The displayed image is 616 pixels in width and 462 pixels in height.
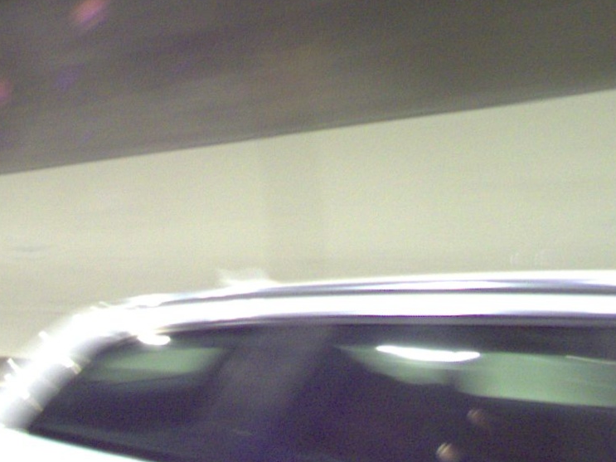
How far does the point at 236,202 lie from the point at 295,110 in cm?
147

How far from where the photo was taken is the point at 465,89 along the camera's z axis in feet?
30.4

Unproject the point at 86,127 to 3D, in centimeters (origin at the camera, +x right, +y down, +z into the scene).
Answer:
(-320, -148, 1171)

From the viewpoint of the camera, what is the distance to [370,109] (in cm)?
981

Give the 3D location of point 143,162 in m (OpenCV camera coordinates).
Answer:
(-2.29, -0.94, 11.46)

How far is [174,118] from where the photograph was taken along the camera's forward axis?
36.1 ft

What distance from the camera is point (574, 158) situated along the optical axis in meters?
8.98

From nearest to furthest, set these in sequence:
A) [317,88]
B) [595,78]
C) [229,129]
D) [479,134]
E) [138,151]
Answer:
[595,78] < [479,134] < [317,88] < [229,129] < [138,151]

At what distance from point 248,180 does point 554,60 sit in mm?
3757

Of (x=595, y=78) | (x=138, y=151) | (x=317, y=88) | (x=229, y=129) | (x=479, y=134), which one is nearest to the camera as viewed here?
(x=595, y=78)

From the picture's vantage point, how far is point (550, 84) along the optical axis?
895 centimetres

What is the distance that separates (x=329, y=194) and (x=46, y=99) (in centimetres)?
459

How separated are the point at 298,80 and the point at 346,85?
0.62 m

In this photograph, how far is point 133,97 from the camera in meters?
11.1

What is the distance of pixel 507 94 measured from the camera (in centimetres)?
914

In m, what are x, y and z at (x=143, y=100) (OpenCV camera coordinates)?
(-2.23, -1.72, 11.10)

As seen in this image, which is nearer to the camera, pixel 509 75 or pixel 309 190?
pixel 509 75

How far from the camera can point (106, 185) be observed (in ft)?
39.1

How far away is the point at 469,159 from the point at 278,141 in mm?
2288

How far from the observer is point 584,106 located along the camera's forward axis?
884 centimetres

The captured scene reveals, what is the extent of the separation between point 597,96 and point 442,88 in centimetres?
147

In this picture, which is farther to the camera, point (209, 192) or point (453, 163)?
point (209, 192)

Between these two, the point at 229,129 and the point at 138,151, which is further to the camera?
the point at 138,151
